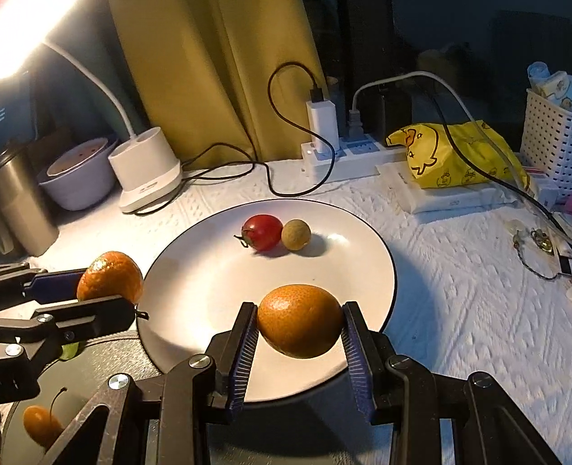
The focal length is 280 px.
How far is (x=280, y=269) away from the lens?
214mm

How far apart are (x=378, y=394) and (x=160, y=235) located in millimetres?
279

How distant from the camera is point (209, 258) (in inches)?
9.04

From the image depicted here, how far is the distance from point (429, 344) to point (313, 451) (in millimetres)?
95

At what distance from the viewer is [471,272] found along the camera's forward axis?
18.1cm

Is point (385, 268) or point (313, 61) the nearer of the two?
point (385, 268)

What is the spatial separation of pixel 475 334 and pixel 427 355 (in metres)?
0.04

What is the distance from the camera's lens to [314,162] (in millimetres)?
308

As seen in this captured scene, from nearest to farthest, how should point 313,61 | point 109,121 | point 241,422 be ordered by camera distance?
point 241,422
point 313,61
point 109,121

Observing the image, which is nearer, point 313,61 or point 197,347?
point 197,347

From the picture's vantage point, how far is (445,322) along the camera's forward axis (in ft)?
0.51

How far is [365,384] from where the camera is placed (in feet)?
0.23

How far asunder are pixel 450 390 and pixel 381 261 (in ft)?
0.40

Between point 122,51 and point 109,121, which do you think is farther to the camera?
point 109,121

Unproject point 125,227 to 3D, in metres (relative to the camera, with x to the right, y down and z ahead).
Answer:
(-0.205, -0.007, 0.313)

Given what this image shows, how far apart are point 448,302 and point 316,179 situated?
197mm

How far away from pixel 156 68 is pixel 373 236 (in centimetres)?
33.8

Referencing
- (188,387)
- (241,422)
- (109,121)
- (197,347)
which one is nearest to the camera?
(188,387)

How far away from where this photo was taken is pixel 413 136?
0.25 m

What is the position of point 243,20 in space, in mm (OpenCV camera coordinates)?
(-52, -244, 250)

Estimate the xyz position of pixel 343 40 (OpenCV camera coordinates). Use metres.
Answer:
(0.075, -0.261, 0.306)

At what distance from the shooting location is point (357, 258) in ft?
0.65

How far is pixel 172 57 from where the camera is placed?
0.28 meters
